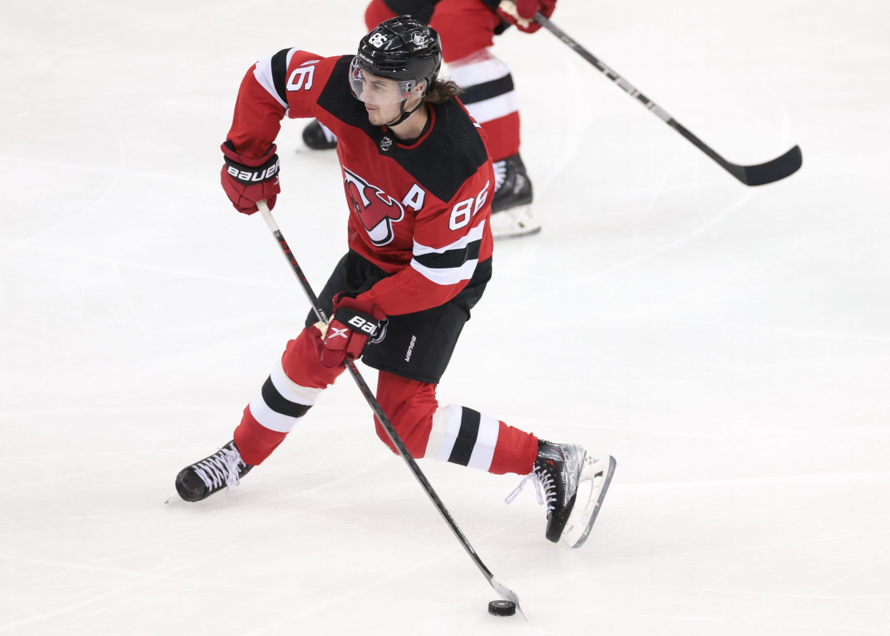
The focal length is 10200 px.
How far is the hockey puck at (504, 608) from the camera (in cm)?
3094.4
